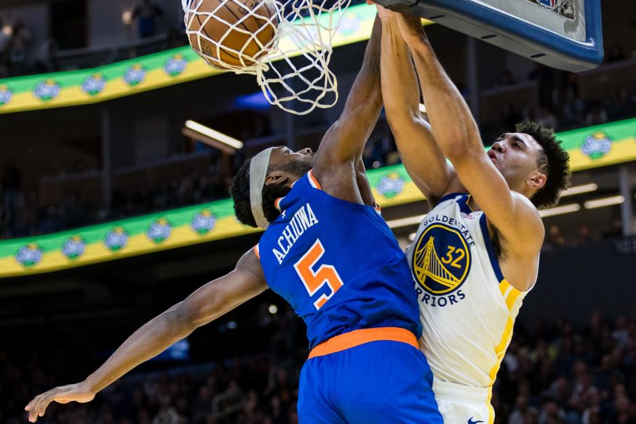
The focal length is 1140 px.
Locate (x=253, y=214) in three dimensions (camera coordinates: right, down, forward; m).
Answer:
(-0.25, 0.01, 4.44)

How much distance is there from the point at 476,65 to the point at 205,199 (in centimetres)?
591

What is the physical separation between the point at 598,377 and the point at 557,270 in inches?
203

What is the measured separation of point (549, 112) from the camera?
2005 centimetres

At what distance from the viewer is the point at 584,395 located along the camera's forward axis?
13432mm

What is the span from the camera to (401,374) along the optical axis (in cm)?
384

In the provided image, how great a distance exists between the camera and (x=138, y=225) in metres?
23.0

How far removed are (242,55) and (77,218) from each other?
19.9m

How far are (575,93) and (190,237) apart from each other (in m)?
7.83

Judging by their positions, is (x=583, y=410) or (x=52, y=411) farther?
(x=52, y=411)

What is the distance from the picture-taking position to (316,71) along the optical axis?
17.7ft

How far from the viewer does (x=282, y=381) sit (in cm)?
1810

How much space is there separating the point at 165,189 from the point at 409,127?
2030 centimetres

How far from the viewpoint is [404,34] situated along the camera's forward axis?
3.81 meters

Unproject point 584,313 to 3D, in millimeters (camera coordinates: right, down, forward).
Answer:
(4392, 1672, 18834)

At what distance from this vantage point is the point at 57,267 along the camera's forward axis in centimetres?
2359

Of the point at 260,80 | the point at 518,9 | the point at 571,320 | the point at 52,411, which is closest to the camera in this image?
the point at 518,9

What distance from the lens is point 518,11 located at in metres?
4.03

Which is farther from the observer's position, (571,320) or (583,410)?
(571,320)

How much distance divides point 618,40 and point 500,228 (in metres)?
20.5

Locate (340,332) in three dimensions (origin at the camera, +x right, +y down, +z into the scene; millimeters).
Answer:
(80, 420, 3996)

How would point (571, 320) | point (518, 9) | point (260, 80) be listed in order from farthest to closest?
1. point (571, 320)
2. point (260, 80)
3. point (518, 9)

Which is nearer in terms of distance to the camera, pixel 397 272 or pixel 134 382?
pixel 397 272
